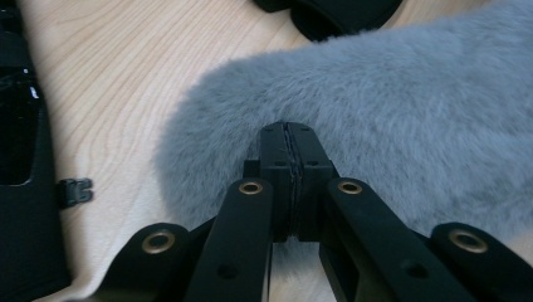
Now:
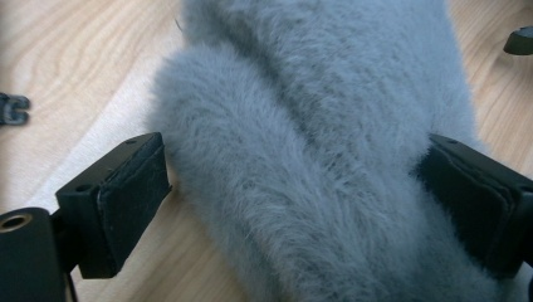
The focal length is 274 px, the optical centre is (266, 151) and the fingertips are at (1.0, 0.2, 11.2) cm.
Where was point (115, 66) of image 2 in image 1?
[148, 139]
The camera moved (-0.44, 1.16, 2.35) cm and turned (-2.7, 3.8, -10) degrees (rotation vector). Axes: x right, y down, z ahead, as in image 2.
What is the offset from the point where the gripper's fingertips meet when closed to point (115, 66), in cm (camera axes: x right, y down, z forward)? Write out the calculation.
Match in image 1: (148, 139)
Lens distortion: small
With the camera's turn undone = (148, 139) rotated by (2.7, -3.8, 10) degrees = (130, 103)
Disparity in y = 103 - 66 = 37 px
Pixels from centre = 103 - 151 = -48 px
Depth = (focal length · move down - pixels from centre · move ahead) / disparity = (274 · 1.16 - (-48) · 2.35) / 37 = (317.84 - (-112.8)) / 37 = 430.64 / 37 = 11.6 cm
Right of the camera = (x - centre x) · depth / focal length = (115 - 266) · 11.6 / 274 = -6.4 cm
Down from the camera = (y - centre y) · depth / focal length = (66 - 151) · 11.6 / 274 = -3.6 cm
From the fingertips = (right, down, depth) - fingertips = (-6.4, -3.6, 11.6) - (1.0, 0.2, 11.2) = (-7.4, -3.8, 0.4) cm
Would the fingertips close on that exact spot? no
